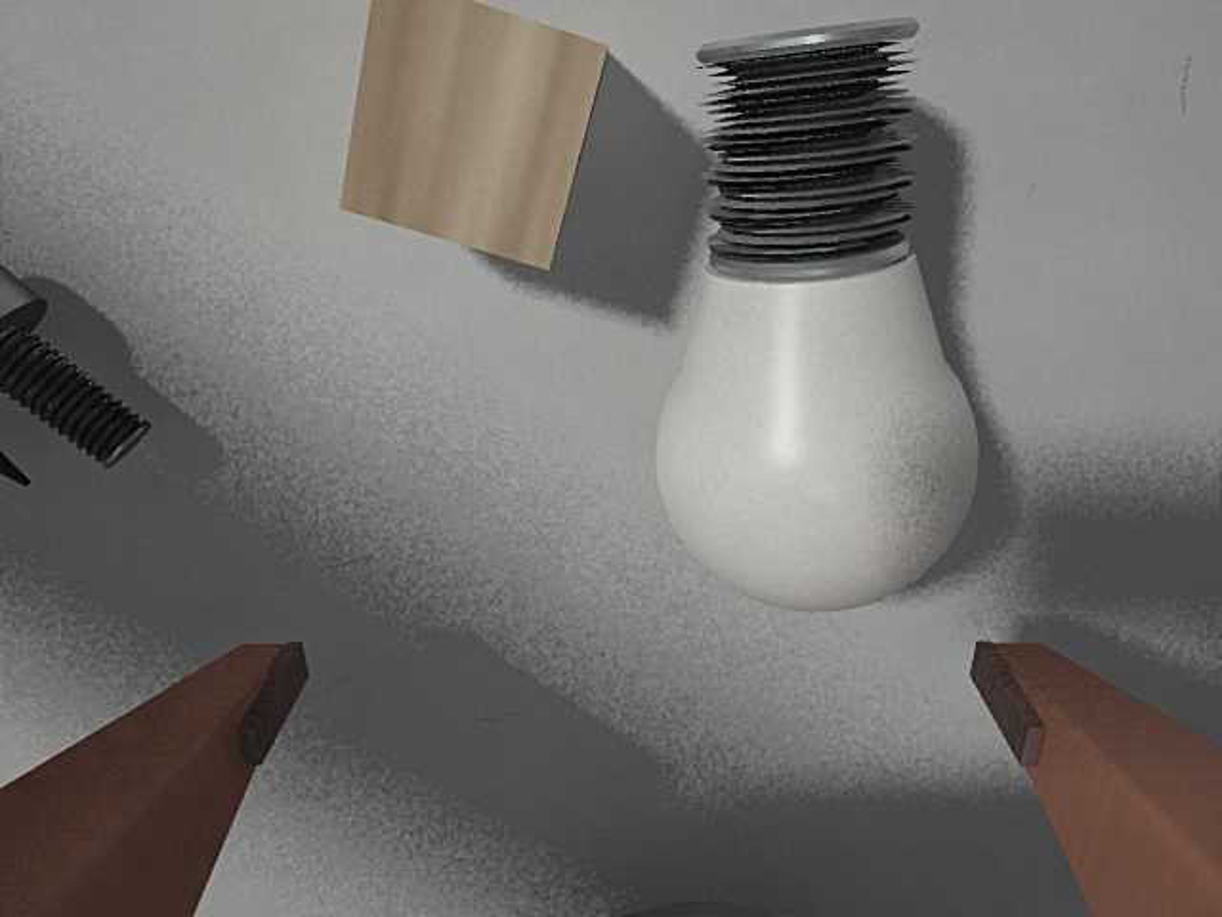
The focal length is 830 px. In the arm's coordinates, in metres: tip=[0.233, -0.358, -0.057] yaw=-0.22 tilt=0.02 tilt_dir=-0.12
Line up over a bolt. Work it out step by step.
Bolt: pixel (58, 383)
Spot straight below the gripper: (630, 547)
Offset right in the image: about -0.086 m
Offset up in the image: about 0.037 m
Image right, in the arm's axes = (cos(yaw), sin(yaw)) = (cos(-0.22), sin(-0.22)) = (0.976, -0.218)
Image up, in the arm's axes = (-sin(yaw), cos(yaw)) = (0.218, 0.976)
Move = offset right * image right + offset up * image up = -0.086 * (0.976, -0.218) + 0.037 * (0.218, 0.976) = (-0.076, 0.055) m
New position = tip + move = (0.233, -0.358) + (-0.076, 0.055) = (0.157, -0.303) m
Length of the move = sqrt((-0.076)^2 + 0.055^2) = 0.094 m
Lined up already (within 0.02 m)? 0.094 >= 0.02, so no
